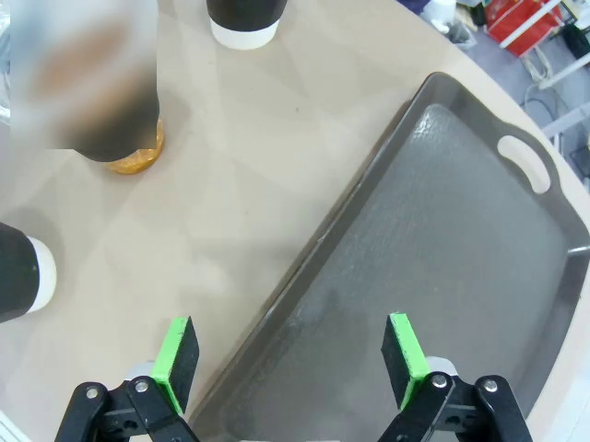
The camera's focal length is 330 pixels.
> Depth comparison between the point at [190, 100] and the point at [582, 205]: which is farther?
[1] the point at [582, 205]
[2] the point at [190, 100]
1
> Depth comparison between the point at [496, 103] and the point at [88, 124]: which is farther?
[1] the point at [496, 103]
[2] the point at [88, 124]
1
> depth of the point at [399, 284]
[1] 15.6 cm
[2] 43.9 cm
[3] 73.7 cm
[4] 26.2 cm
4
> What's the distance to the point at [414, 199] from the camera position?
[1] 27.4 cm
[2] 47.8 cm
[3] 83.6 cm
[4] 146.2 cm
1
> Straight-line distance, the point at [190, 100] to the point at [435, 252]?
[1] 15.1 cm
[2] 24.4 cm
2
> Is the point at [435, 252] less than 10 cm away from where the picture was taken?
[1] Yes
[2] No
2
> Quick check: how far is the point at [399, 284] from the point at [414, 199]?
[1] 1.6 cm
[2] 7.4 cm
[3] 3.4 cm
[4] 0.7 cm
2
